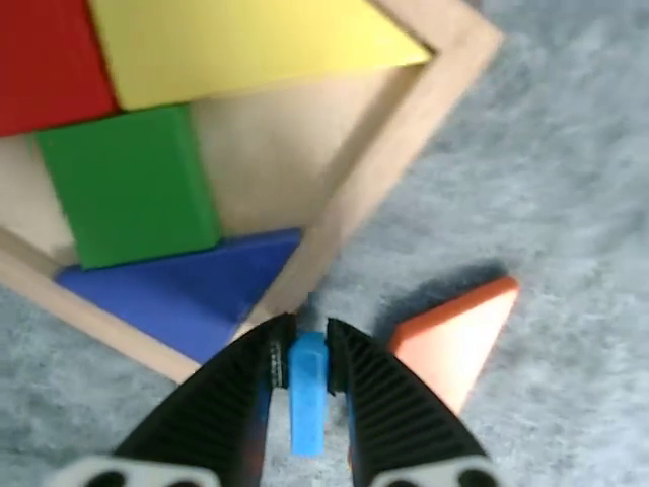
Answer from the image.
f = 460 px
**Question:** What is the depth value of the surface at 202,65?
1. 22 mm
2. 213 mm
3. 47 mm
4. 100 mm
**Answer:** 4

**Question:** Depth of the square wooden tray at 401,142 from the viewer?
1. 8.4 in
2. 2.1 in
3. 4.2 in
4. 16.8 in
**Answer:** 3

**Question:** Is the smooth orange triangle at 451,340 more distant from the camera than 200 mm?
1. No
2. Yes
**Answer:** 1

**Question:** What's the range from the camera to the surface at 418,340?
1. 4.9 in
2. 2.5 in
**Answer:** 1

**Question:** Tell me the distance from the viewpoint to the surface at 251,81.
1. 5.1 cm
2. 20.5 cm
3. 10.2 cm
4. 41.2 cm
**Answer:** 3

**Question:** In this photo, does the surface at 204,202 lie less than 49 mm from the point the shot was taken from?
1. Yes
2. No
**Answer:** 2

